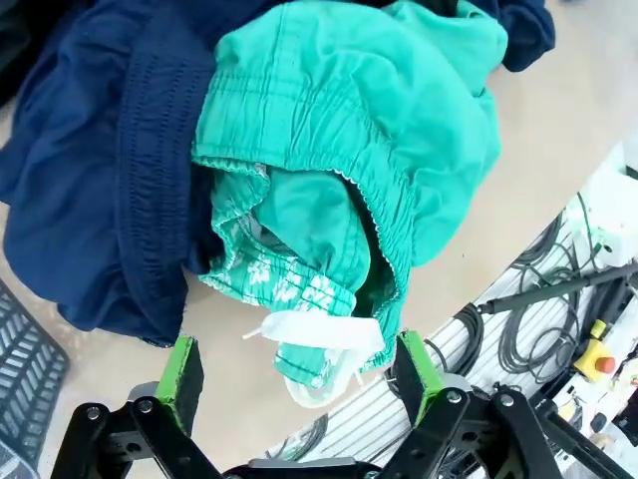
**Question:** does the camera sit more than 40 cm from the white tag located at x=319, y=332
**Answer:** Nope

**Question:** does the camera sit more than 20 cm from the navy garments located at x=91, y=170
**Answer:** Nope

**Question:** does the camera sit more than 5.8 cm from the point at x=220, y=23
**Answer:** Yep

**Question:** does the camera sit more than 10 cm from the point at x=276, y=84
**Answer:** Yep

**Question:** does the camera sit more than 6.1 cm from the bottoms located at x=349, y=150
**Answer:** Yep

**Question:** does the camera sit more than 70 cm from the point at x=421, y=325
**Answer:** Nope

